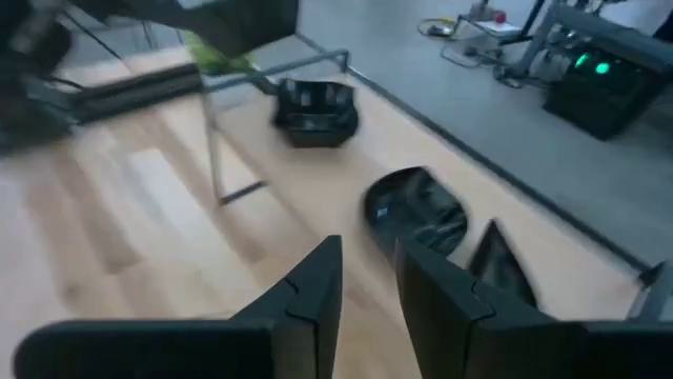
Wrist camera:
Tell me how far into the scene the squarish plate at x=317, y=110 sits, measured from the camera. 36 centimetres
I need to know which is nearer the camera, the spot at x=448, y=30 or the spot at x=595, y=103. the spot at x=595, y=103
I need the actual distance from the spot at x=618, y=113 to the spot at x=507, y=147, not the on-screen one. 76 centimetres
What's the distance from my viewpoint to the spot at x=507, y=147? 204 centimetres
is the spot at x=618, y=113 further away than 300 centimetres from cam nope
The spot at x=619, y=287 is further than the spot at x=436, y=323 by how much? 23 centimetres
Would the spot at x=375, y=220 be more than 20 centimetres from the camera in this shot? yep
